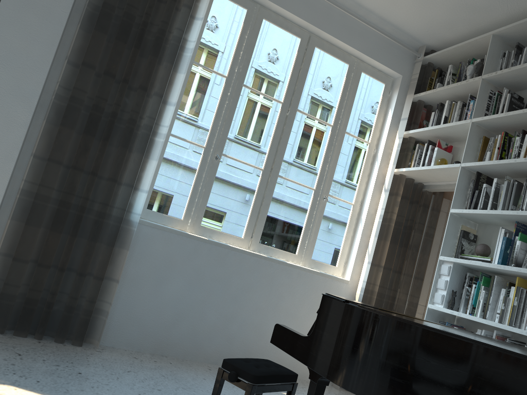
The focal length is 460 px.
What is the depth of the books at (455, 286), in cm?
341.3
